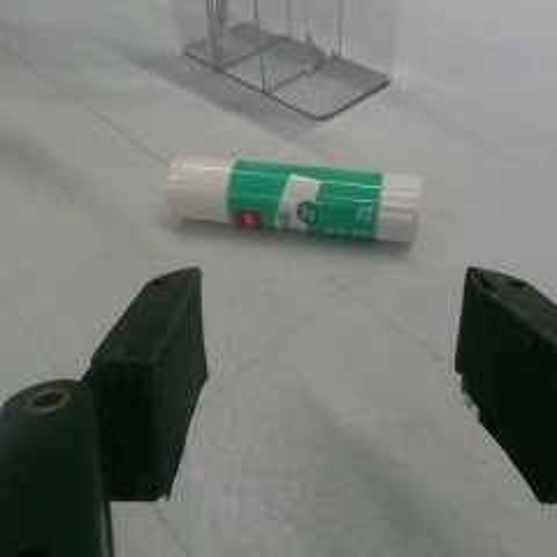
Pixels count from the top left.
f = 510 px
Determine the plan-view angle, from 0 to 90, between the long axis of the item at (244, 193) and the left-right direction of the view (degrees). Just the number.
12

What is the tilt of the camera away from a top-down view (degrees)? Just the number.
41

